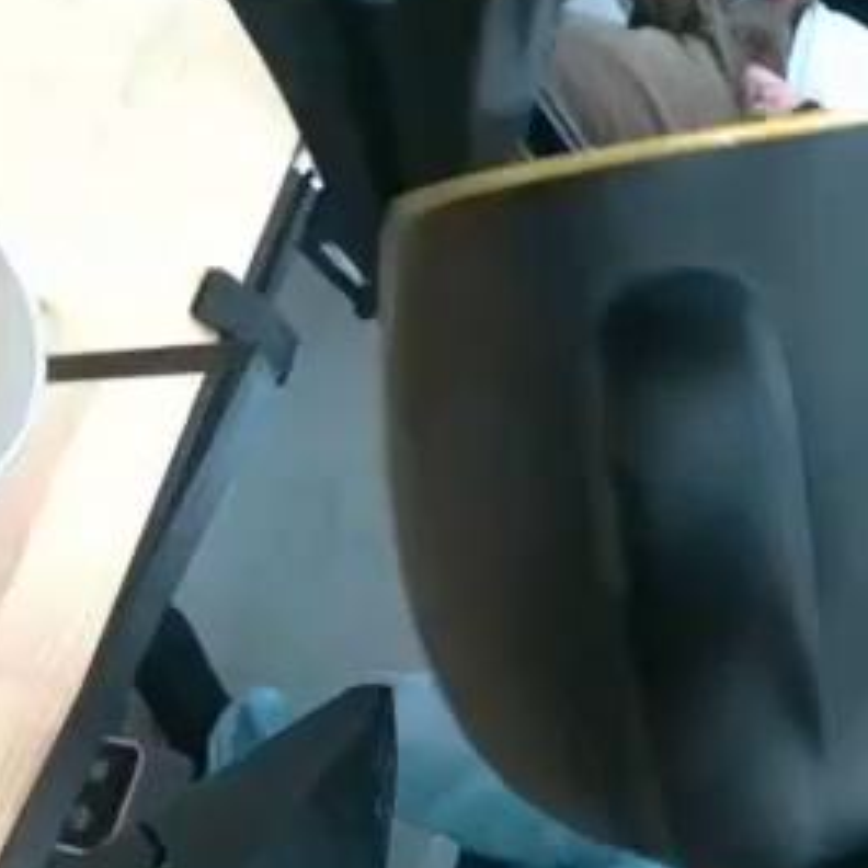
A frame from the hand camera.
Planning a pinch grasp on the handle: how wide is it? Roughly is fine.
The handle: about 2 centimeters.
How long is the handle in reality? Roughly is fine.
About 6 centimeters.
what depth is the handle at
Roughly is fine.
13 centimeters or so.
